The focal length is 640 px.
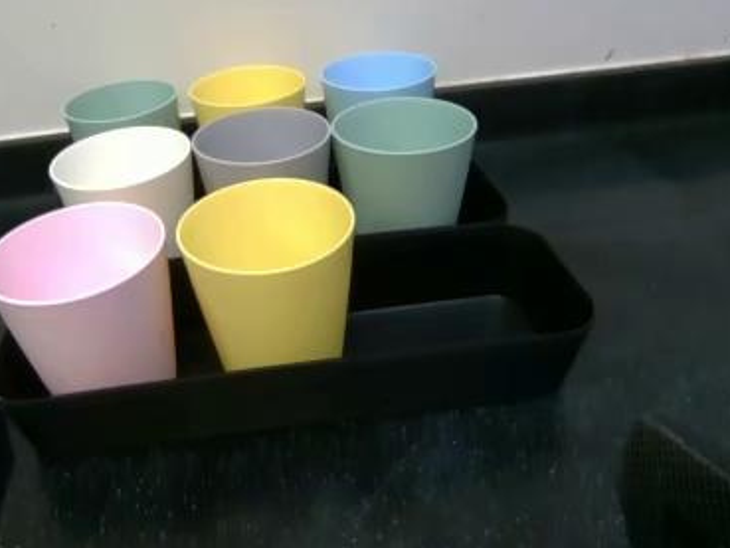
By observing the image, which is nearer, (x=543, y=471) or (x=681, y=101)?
(x=543, y=471)

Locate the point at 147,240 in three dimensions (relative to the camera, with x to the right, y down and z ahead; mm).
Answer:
(-94, -14, 267)

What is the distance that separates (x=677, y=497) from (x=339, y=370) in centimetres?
18.3

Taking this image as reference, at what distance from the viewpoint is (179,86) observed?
45.5 cm

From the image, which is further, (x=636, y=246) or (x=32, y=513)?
(x=636, y=246)

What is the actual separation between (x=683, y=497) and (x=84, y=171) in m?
0.328

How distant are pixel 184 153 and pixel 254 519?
0.637ft

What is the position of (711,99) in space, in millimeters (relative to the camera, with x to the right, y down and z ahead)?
(274, -140, 545)

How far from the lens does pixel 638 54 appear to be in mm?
526

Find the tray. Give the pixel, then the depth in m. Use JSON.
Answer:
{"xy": [454, 313], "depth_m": 0.351}

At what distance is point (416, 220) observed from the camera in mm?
342

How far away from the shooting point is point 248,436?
28.6 centimetres

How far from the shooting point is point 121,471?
26.9cm

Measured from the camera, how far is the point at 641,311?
1.170 ft

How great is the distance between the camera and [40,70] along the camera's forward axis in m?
0.427

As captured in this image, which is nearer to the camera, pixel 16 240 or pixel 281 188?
pixel 16 240

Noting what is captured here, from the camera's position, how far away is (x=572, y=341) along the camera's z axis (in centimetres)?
28.0

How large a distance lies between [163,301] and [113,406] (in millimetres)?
47
